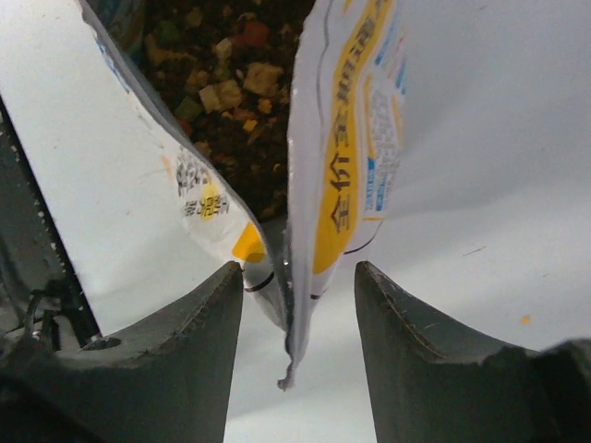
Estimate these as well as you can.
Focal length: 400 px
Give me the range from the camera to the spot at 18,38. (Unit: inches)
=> 14.7 in
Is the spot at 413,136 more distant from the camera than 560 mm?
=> no
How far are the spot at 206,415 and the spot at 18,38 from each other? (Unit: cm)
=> 42.7 cm
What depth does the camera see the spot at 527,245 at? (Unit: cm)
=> 41.0 cm
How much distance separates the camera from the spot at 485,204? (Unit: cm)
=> 40.4 cm
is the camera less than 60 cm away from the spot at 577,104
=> yes
